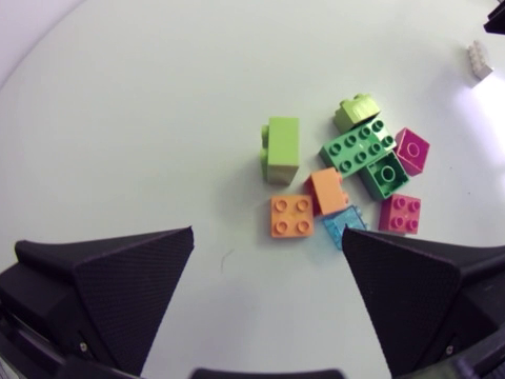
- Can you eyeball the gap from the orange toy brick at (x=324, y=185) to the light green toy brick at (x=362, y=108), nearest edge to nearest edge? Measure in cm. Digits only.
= 4
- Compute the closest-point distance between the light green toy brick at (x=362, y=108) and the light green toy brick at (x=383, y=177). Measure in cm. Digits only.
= 3
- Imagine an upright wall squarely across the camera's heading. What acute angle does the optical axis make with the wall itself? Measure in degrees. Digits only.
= 9
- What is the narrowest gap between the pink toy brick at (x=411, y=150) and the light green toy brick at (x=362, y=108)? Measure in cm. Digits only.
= 3
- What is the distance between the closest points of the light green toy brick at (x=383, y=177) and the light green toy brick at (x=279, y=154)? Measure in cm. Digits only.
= 6
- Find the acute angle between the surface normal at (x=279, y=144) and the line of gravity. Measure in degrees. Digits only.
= 2
